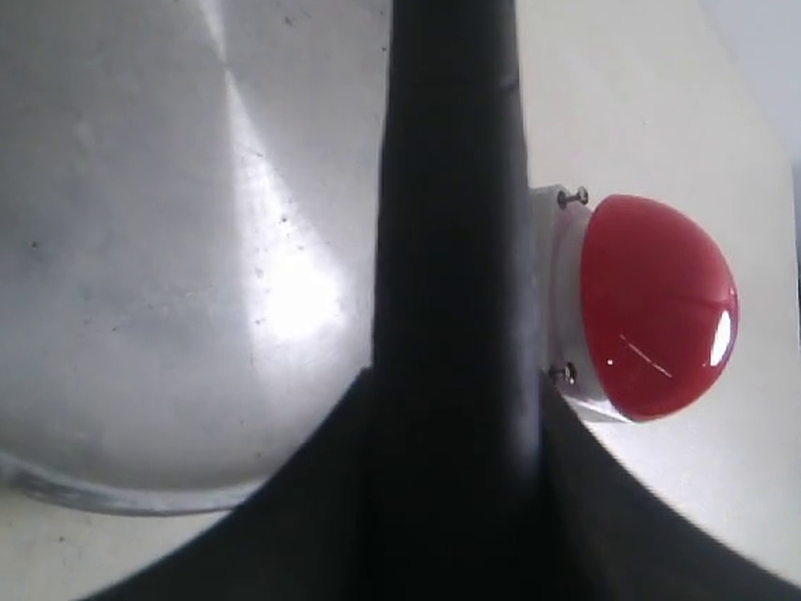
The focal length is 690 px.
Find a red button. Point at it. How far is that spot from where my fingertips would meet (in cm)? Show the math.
Where the fingertips would meet: pixel (458, 416), depth ~ 12.0 cm
Red button: pixel (656, 280), depth ~ 25.2 cm
Forward = object depth - fingertip depth = 25.2 - 12.0 = 13.2 cm
Right of the fingertips ~ 7.3 cm
Down from the fingertips ~ -1.4 cm
Total distance = sqrt(forward**2 + right**2 + down**2) = sqrt(13.2**2 + 7.3**2 + (-1.4)**2) = 15.1 cm
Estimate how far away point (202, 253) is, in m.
0.162
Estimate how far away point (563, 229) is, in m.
0.268
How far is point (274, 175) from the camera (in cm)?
18.2
